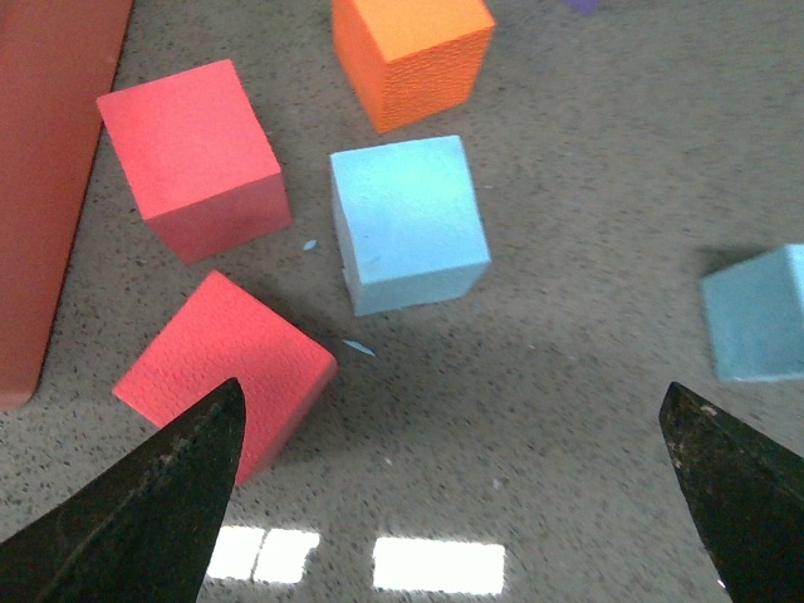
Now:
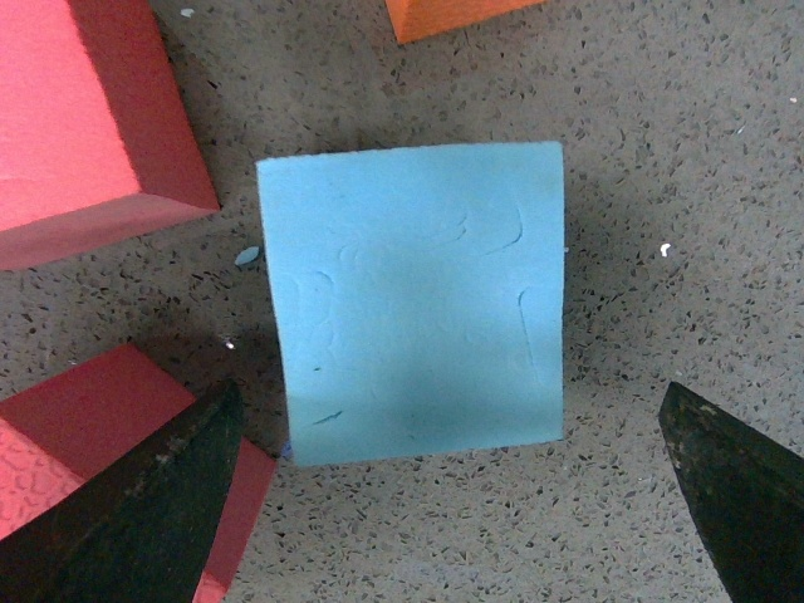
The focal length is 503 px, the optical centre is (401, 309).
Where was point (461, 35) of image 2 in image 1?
[409, 127]
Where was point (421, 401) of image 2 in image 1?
[418, 246]
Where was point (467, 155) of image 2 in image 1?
[419, 144]
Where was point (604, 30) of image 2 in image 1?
[482, 117]
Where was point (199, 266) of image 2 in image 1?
[282, 255]
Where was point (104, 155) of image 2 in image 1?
[265, 158]
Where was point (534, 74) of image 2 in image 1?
hidden
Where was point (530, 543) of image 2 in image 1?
[512, 407]
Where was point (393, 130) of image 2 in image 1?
hidden
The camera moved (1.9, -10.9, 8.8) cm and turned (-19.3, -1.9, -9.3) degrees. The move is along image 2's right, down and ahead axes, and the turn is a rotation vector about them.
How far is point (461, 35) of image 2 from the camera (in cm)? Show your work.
Same point in image 1: (409, 127)
Lens distortion: small
Without the rotation = (409, 127) rotated by (19.3, 1.9, 9.3) degrees = (481, -95)
Disparity in y = -95 − 35 = -130 px
Pixels from centre = -95 − 309 = -404 px
Depth = (focal length × move down − pixels from centre × move ahead) / disparity = (503 × (-10.9) − (-404) × 8.8) / (-130) = (-5482.7 − (-3555.2)) / (-130) = -1927.5 / (-130) = 14.8 cm
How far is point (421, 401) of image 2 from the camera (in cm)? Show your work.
Same point in image 1: (418, 246)
Lens distortion: small
Without the rotation = (418, 246) rotated by (19.3, 1.9, 9.3) degrees = (463, 65)
Disparity in y = 65 − 401 = -336 px
Pixels from centre = 65 − 309 = -244 px
Depth = (focal length × move down − pixels from centre × move ahead) / disparity = (503 × (-10.9) − (-244) × 8.8) / (-336) = (-5482.7 − (-2147.2)) / (-336) = -3335.5 / (-336) = 9.9 cm
